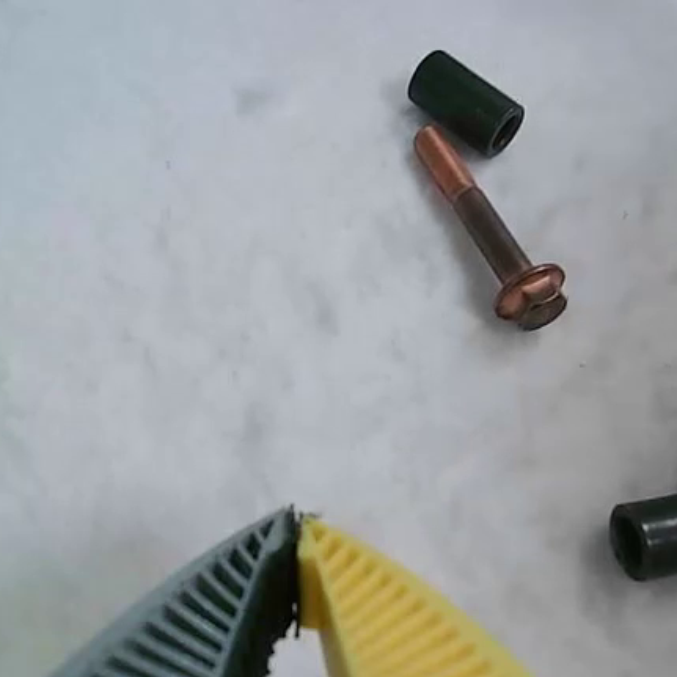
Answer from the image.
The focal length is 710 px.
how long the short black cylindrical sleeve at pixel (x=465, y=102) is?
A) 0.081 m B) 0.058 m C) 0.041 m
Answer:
C)
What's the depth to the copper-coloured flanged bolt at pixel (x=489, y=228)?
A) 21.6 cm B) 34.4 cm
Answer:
A)
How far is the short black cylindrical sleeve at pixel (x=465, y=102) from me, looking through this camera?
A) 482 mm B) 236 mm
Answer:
B)
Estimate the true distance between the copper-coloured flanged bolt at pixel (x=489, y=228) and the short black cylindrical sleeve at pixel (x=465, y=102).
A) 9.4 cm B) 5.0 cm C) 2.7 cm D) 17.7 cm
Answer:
B)
